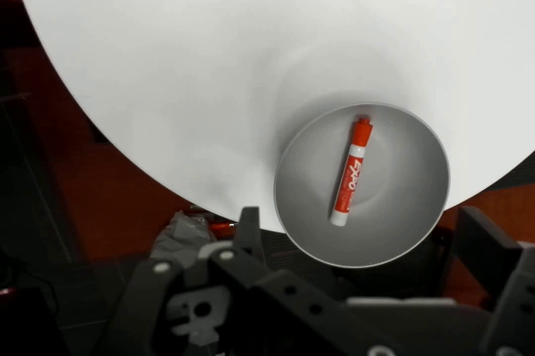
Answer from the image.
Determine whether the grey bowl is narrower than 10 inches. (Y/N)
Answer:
Y
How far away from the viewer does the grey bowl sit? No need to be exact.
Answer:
~16 inches
